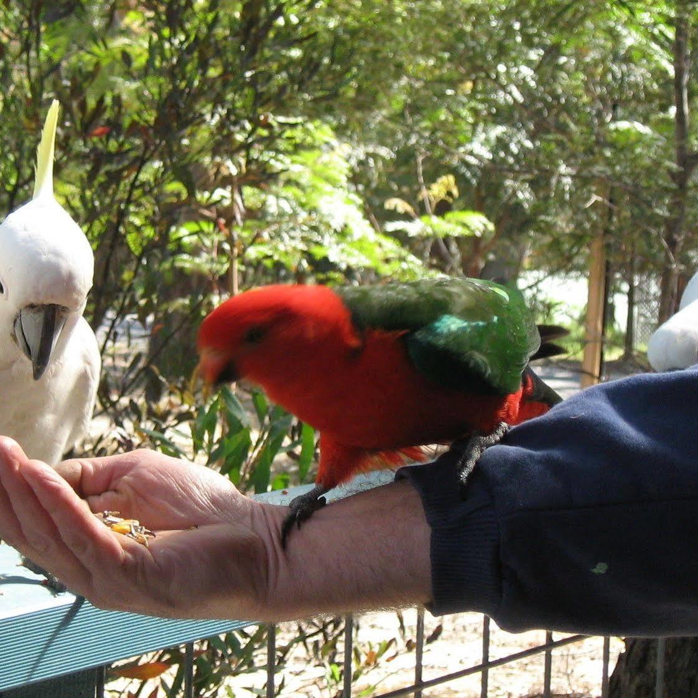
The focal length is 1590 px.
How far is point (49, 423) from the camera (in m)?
1.012
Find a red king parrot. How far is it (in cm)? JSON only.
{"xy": [382, 367], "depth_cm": 91.5}
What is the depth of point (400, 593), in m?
0.709
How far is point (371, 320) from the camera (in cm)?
93.4
